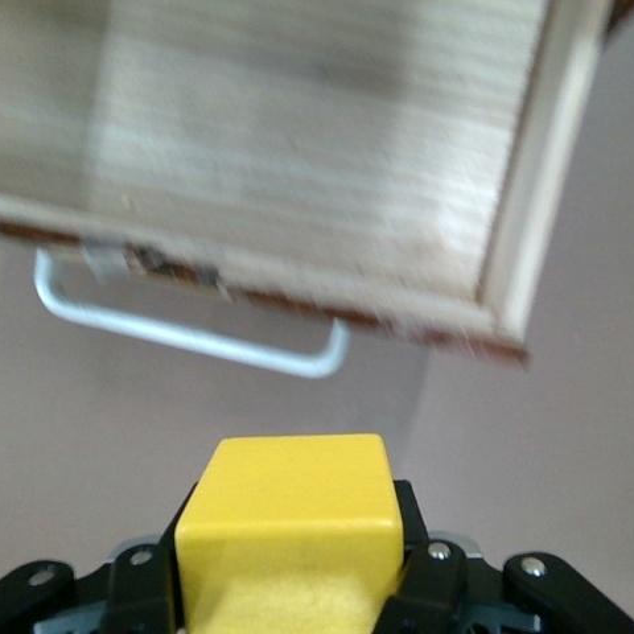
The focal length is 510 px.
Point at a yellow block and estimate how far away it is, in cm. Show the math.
Position in the image: (289, 531)
Endpoints: (176, 534), (402, 534)
Apparent span = 402 − 176 = 226 px
Real span ≈ 4.9 cm
Depth = focal length × real span / apparent span = 510 × 4.9 / 226 = 11.1 cm
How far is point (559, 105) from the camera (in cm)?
23.3
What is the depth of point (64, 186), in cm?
29.1
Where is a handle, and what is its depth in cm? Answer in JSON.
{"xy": [108, 322], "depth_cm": 26.4}
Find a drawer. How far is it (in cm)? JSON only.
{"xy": [352, 161], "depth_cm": 28.6}
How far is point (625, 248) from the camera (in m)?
0.398
